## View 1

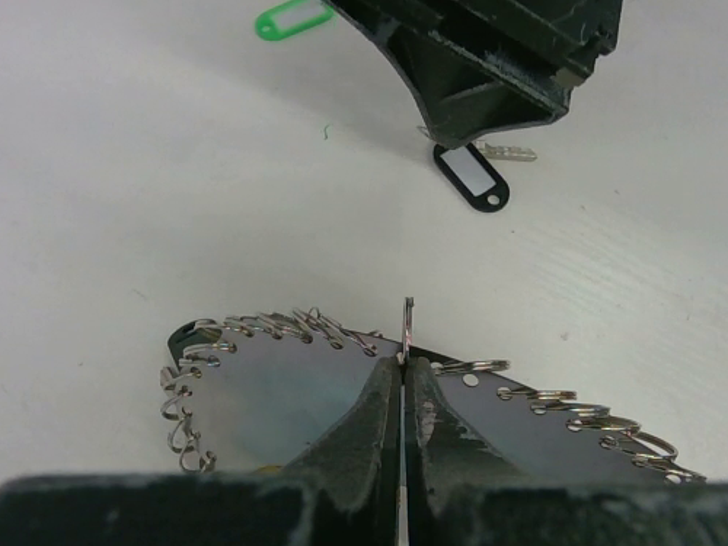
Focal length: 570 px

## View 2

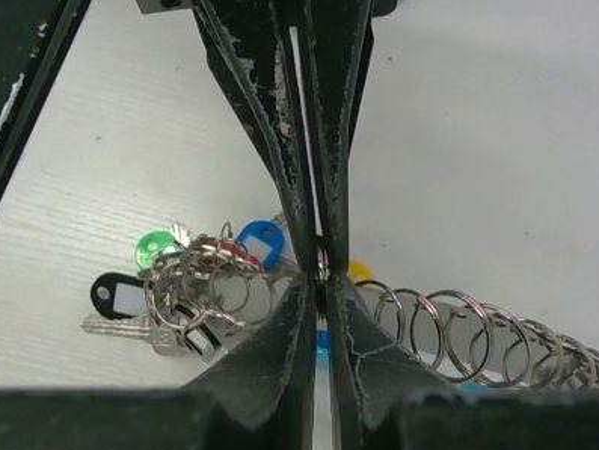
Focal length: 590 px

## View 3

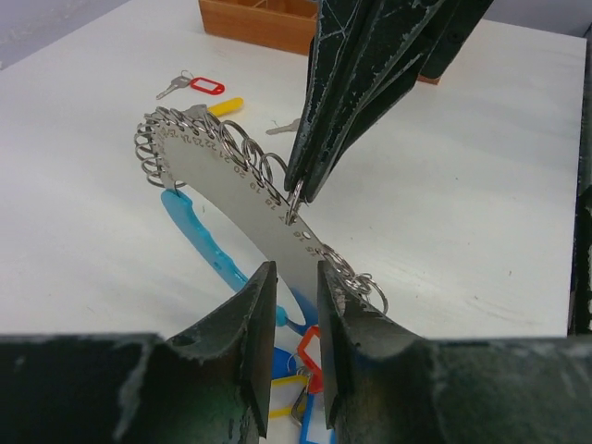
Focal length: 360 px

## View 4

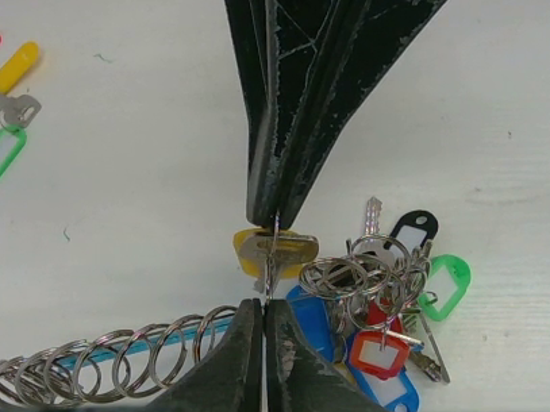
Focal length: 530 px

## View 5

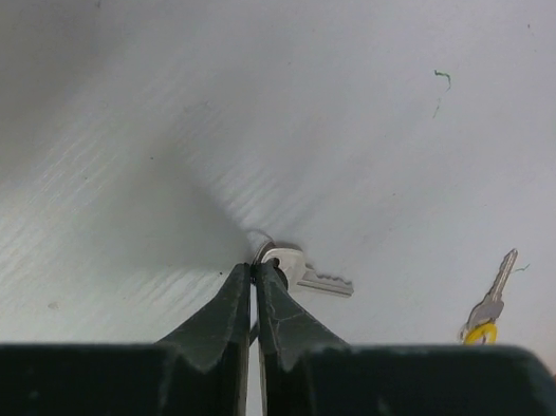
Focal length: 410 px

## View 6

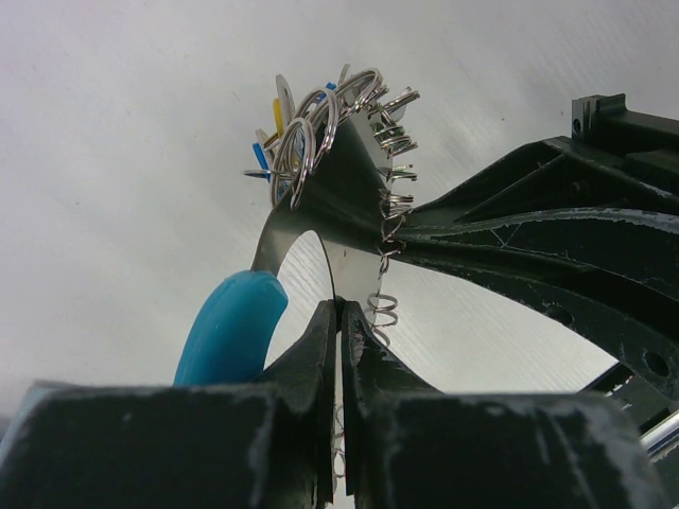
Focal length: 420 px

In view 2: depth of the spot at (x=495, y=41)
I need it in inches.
14.0 inches
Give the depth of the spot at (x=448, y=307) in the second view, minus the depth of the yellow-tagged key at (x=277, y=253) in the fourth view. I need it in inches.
5.3 inches
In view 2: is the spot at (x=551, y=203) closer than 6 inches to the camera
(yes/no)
no
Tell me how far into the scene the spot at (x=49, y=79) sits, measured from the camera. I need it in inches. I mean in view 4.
14.8 inches
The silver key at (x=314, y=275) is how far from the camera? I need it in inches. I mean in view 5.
6.7 inches
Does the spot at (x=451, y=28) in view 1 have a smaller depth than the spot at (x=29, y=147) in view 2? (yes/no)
yes
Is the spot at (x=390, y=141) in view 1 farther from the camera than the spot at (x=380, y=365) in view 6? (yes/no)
yes
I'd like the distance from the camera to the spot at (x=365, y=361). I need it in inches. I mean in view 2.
3.5 inches
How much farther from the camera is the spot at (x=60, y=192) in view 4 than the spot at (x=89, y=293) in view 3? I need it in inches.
2.1 inches
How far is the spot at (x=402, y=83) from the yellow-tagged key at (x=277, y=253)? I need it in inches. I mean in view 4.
8.1 inches
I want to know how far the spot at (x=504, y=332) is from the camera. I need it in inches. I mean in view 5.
10.1 inches
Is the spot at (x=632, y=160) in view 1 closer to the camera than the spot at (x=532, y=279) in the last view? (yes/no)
no
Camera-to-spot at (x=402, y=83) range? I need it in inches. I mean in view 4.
12.8 inches
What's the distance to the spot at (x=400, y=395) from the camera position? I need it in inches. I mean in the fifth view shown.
1.2 inches
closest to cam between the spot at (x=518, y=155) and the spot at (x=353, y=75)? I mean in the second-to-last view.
the spot at (x=353, y=75)
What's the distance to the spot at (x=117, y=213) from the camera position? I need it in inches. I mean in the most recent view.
11.3 inches
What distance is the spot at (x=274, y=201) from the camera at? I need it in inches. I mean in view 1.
11.2 inches
